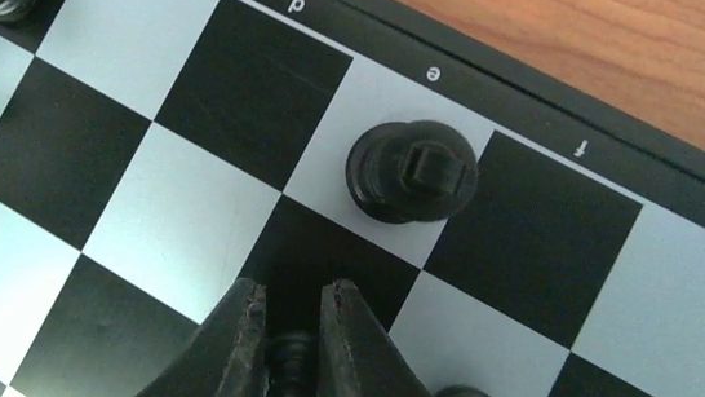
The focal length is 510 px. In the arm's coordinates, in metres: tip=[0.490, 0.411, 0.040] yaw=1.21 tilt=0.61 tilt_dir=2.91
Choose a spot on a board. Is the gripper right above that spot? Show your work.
Board: at (146, 151)
Spot straight below the gripper: (301, 293)
Offset right in the image ≈ -0.032 m
Offset up in the image ≈ 0.028 m
Image right, in the arm's axes = (cos(yaw), sin(yaw)) = (cos(1.21), sin(1.21)) = (0.353, 0.936)
Image up, in the arm's axes = (-sin(yaw), cos(yaw)) = (-0.936, 0.353)
Move = offset right · image right + offset up · image up = -0.032 · (0.353, 0.936) + 0.028 · (-0.936, 0.353) = (-0.038, -0.020) m
Target = tip + move = (0.490, 0.411) + (-0.038, -0.020) = (0.452, 0.391) m
Distance to move = √((-0.038)² + (-0.020)²) = 0.043 m
Lined up (within 0.02 m)? 0.043 ≥ 0.02, so no
